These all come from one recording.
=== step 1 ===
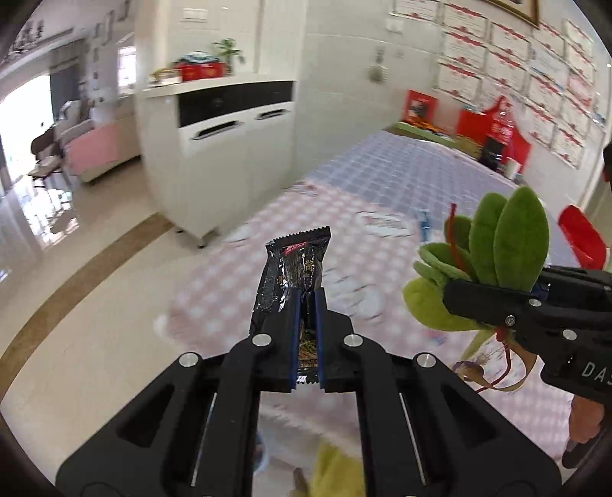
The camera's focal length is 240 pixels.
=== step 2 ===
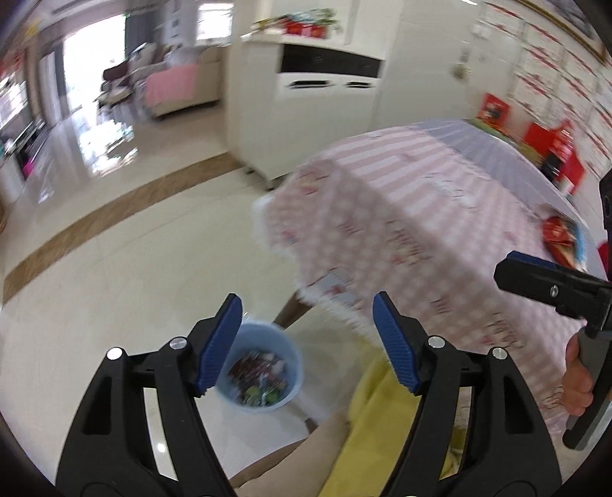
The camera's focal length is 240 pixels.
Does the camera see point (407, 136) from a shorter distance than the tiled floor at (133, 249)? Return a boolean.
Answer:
true
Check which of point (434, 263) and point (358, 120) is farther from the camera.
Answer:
That would be point (358, 120).
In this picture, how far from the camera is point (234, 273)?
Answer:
It's roughly 37.8 inches from the lens.
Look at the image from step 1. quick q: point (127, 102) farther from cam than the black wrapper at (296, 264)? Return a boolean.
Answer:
true
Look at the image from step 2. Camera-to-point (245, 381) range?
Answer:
Its depth is about 25.3 inches.
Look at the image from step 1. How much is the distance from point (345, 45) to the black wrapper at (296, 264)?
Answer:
Approximately 58.7 inches.
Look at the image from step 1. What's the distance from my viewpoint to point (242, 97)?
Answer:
Somewhere near 39.7 inches.
